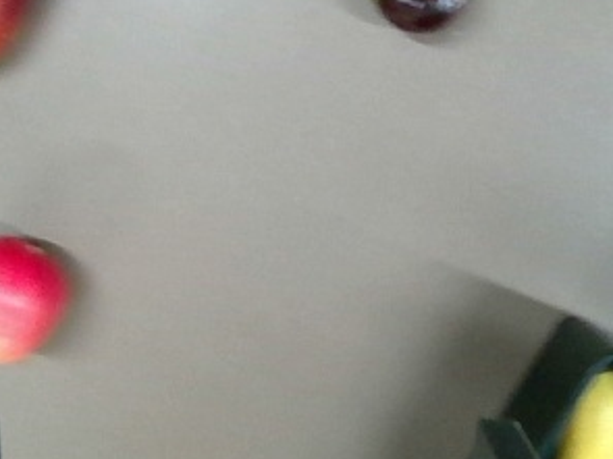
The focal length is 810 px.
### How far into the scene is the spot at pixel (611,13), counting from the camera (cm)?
49.5 centimetres.

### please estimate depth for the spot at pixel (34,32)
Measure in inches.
20.5 inches.

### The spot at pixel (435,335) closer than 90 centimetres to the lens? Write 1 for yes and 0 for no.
1

